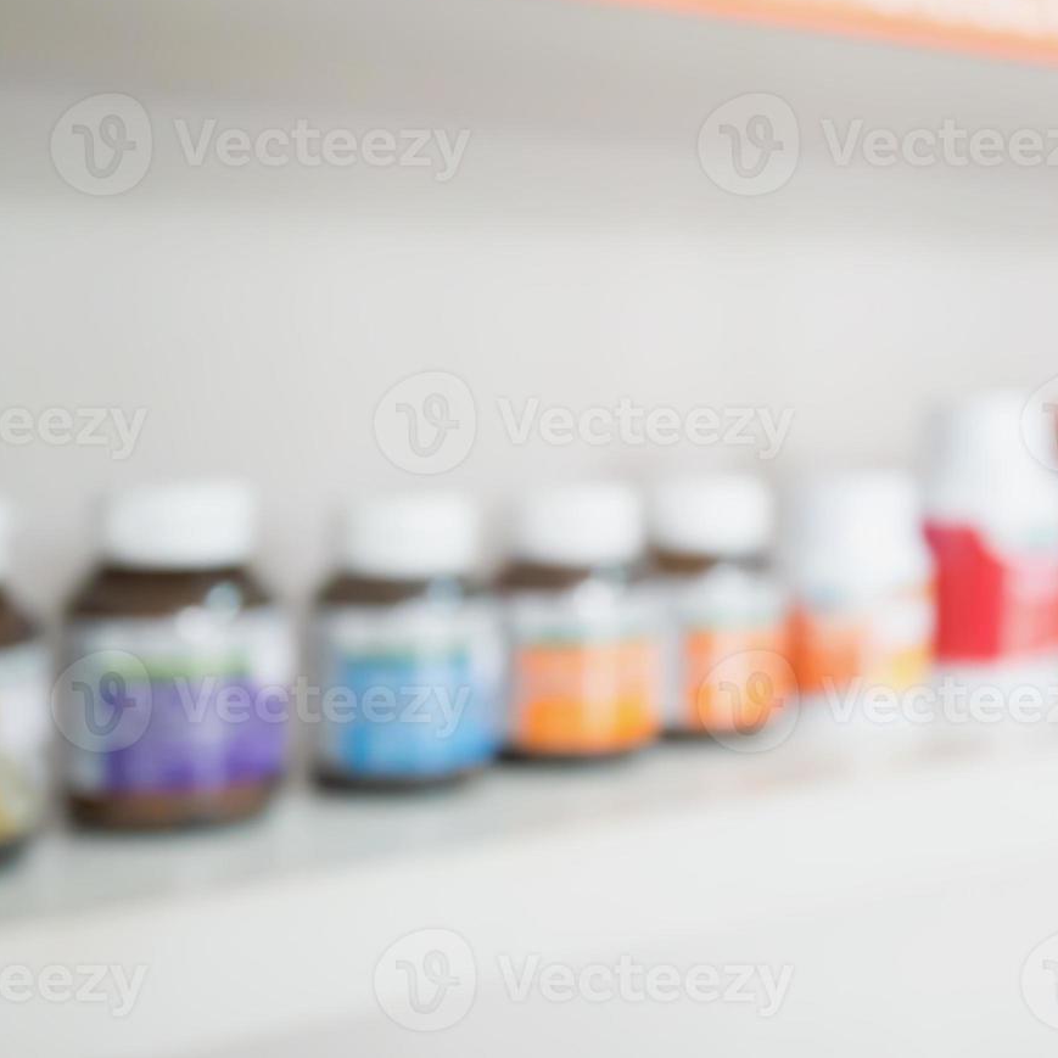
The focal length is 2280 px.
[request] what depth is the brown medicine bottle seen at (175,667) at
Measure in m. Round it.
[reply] 0.69 meters
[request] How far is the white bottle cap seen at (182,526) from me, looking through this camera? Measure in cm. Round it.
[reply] 71 centimeters
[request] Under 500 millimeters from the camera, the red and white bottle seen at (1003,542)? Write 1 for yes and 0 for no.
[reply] 0
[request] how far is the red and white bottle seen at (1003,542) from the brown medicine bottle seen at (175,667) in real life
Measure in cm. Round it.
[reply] 32 centimeters
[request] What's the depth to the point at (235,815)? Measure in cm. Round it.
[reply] 71 centimeters
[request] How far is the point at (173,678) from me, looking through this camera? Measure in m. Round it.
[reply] 0.69 meters
